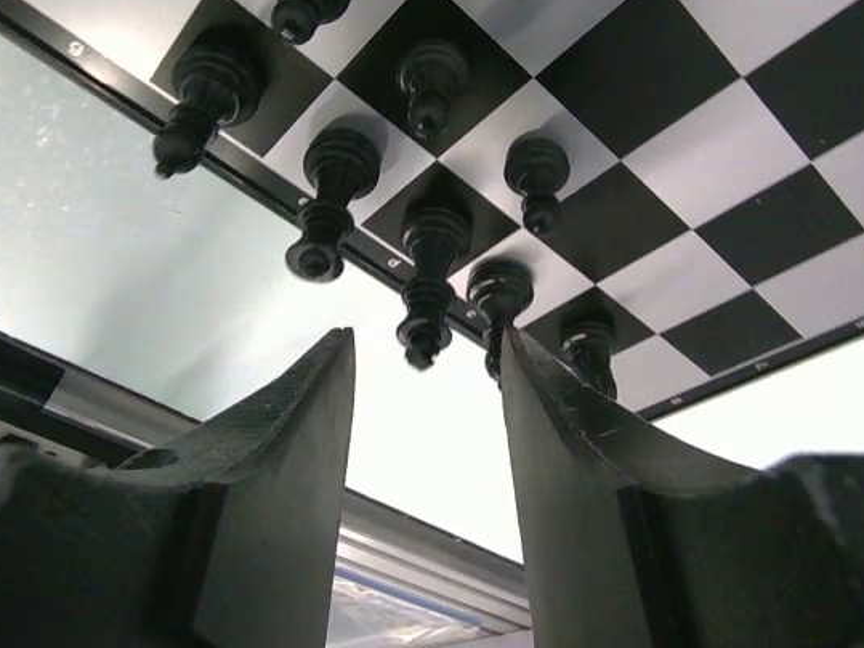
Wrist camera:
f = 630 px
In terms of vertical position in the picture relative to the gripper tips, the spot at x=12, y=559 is further down.
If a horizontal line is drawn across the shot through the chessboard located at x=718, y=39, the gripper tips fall below it.
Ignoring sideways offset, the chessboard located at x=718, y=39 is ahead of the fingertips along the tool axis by 4 cm.
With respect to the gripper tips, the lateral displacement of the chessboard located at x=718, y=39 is 6 cm to the right.
